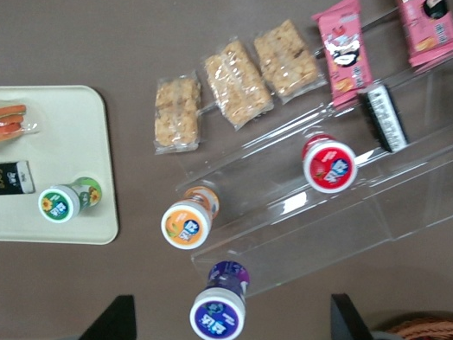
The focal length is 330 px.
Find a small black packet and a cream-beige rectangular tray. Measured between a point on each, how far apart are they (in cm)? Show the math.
Small black packet: pixel (4, 178), depth: about 53.7 cm
Cream-beige rectangular tray: pixel (81, 131), depth: about 53.6 cm
Difference across the image: about 14.9 cm
Depth difference = 53.7 - 53.6 = 0.1 cm
Distance = sqrt(difference across the image^2 + depth difference^2) = sqrt(14.9^2 + 0.1^2) = 14.9 cm
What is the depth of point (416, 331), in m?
0.528
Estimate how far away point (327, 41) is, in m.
0.413
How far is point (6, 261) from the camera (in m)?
0.612
